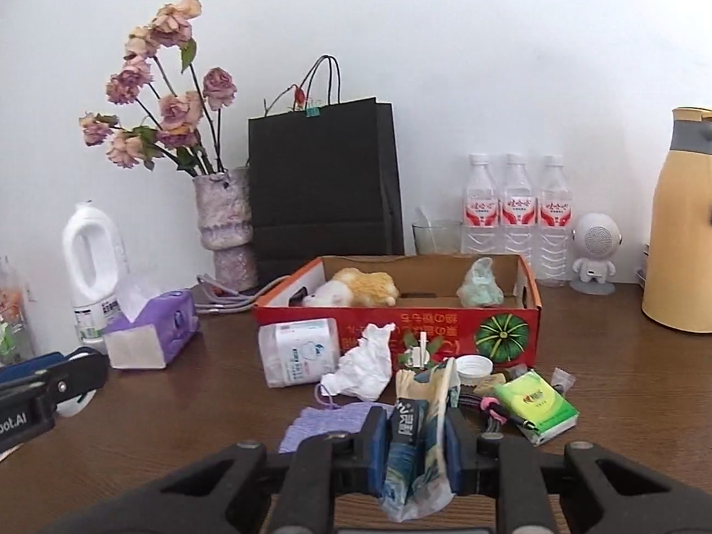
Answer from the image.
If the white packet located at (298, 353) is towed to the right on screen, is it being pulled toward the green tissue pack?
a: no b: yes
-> b
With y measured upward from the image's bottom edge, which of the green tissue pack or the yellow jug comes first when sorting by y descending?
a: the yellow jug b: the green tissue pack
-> a
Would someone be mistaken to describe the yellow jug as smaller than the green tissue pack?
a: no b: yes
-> b
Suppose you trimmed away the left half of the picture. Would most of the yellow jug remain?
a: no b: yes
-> b
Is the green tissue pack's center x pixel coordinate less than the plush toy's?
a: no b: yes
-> a
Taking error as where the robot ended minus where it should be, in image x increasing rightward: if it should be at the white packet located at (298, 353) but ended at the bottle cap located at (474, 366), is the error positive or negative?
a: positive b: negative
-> a
